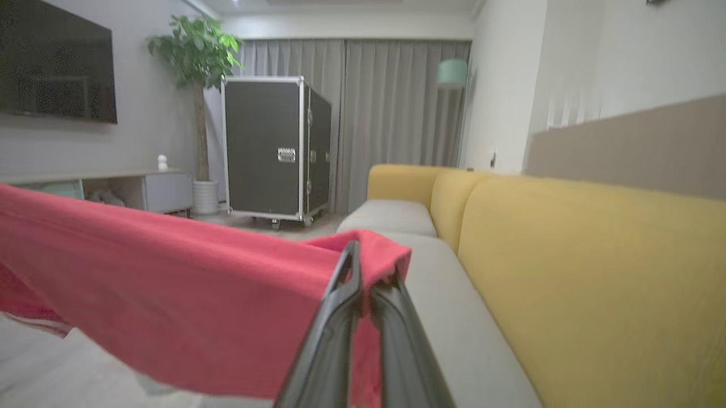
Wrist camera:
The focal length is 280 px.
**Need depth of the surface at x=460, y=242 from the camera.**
1.30 m

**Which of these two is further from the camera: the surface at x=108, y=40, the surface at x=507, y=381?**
The surface at x=108, y=40

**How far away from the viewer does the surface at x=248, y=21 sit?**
3.18 m

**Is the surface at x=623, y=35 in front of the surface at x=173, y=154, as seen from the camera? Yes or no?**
Yes

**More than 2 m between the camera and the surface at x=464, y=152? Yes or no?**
Yes

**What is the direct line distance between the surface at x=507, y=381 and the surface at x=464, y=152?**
2.79 m

